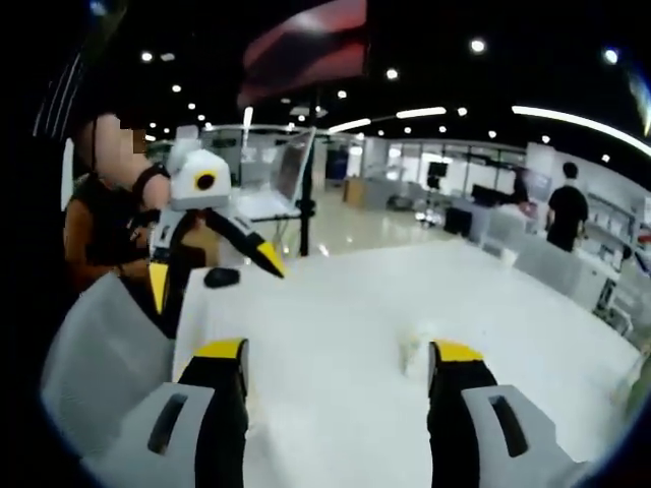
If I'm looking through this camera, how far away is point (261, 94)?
58.4 centimetres from the camera.
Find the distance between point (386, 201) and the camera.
I'd say 493.3 centimetres.
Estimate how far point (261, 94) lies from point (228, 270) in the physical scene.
I get 60.6 centimetres.
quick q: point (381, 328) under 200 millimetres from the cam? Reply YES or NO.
NO.
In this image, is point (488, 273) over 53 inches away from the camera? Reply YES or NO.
NO.
